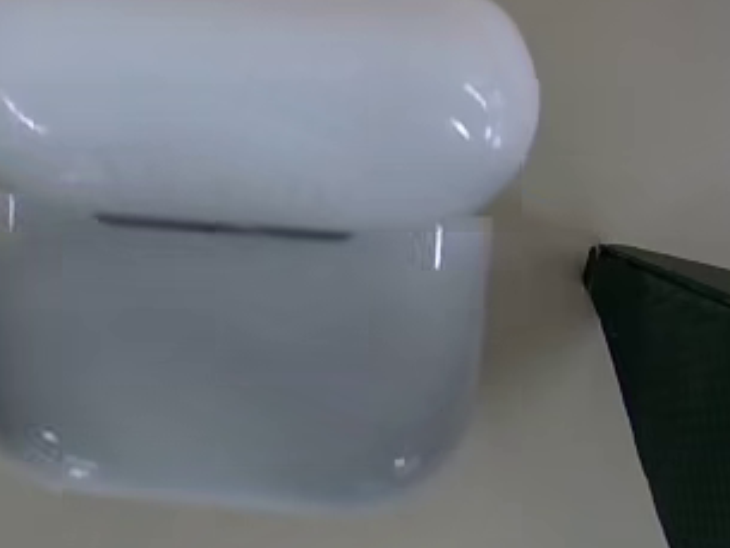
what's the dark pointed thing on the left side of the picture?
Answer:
the dark pointed thing is actually on the right side, and it looks like a dark green wedge, possibly a gripper finger.
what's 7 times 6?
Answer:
it's 42
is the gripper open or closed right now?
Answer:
i can't tell for sure, since the view doesn't show two fingers to compare.
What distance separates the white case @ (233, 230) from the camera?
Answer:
8.2 centimetres.
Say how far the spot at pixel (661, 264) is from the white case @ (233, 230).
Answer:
3.7 centimetres.
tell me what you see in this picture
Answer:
a close-up of a glossy white rounded case with a dark slit across it, on a plain beige-grey surface, with a dark green pointed piece at one edge.
